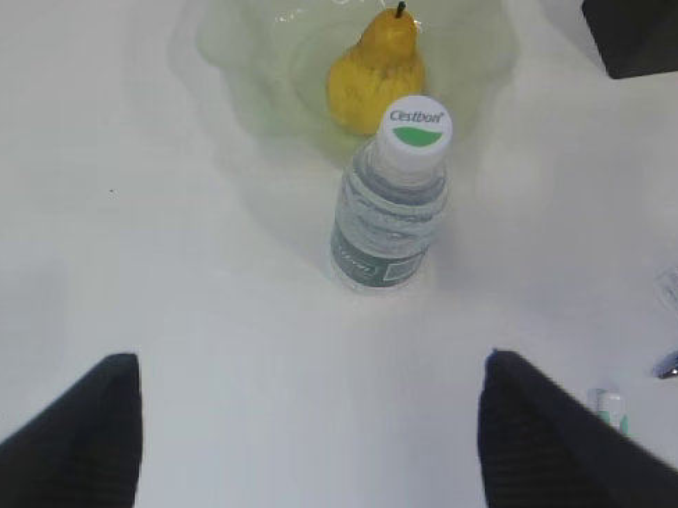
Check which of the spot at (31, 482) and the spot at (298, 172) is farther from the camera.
spot at (298, 172)
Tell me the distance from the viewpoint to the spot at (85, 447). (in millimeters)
92
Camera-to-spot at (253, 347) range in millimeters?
438
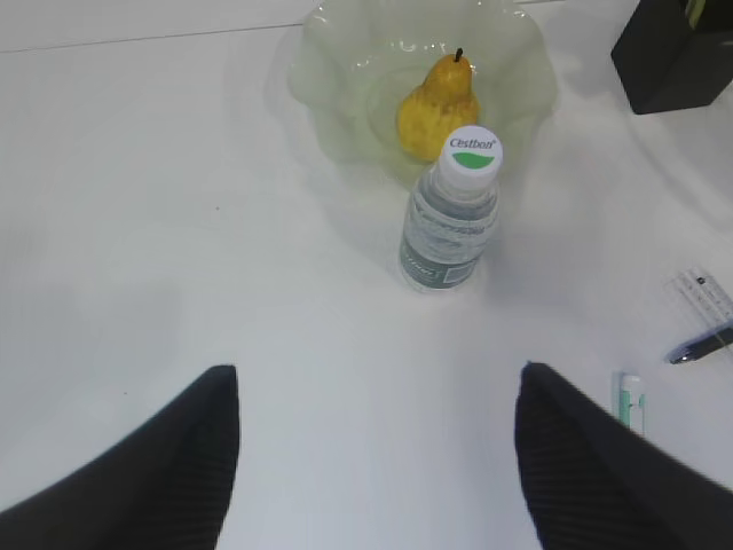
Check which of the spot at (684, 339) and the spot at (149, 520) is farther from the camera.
spot at (684, 339)
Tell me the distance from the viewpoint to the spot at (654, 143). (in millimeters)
509
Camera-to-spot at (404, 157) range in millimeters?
495
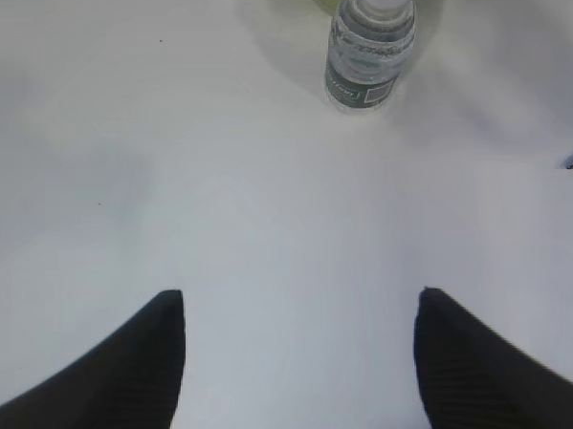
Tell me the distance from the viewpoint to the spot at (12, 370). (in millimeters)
417
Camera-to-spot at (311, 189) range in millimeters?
421
